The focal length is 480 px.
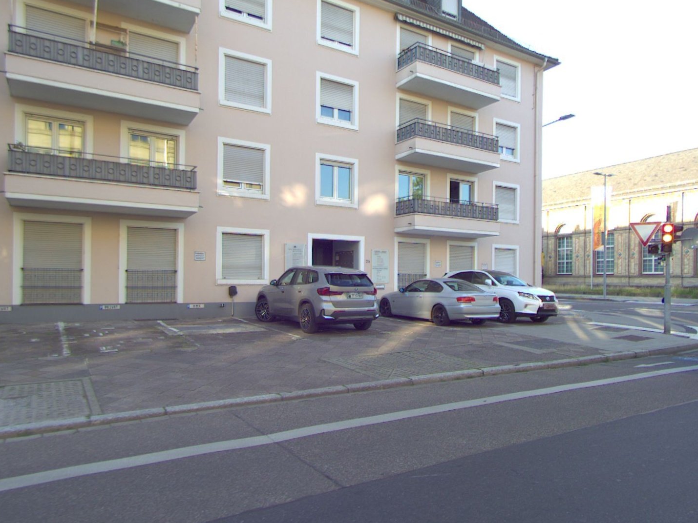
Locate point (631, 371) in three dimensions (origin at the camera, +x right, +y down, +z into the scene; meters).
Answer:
(4.78, 1.79, 8.23)

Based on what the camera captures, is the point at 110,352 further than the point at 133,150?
No

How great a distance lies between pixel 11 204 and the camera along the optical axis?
11913 millimetres

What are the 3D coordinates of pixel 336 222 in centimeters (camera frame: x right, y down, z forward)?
(-43, -131, 1707)

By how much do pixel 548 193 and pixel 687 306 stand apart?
1535 inches

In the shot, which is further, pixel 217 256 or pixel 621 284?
pixel 621 284

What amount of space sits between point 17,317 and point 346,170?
432 inches

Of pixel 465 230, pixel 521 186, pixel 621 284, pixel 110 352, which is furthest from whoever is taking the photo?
pixel 621 284

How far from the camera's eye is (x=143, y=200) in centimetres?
1248

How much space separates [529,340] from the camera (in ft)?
36.3

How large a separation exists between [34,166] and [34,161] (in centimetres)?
12

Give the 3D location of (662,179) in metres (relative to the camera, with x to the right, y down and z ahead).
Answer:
(30.68, -7.68, 48.27)

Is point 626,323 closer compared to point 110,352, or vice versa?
point 110,352

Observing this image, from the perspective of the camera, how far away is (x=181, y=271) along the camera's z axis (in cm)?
1414

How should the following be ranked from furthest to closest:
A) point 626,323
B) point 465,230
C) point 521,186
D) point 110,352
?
point 521,186 → point 465,230 → point 626,323 → point 110,352

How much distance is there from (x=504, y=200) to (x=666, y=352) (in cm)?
1201

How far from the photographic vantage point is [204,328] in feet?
36.4

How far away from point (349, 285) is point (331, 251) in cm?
762

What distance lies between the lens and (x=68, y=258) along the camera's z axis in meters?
12.6

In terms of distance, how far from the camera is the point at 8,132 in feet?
39.2

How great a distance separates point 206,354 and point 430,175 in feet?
44.1

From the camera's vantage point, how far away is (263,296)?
13.8 metres

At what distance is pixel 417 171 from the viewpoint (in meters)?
19.3
